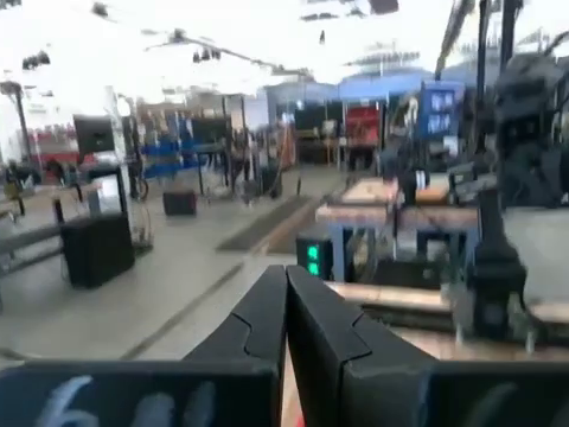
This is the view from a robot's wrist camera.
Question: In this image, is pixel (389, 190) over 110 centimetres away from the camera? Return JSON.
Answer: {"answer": true}

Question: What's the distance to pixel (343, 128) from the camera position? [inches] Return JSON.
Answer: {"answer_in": 217.8}

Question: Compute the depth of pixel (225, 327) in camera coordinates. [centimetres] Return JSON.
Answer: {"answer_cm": 6.8}

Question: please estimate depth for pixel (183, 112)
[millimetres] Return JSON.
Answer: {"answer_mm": 5458}

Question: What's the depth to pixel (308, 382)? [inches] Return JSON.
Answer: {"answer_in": 3.2}

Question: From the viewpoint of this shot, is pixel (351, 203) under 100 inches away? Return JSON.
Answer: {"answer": true}

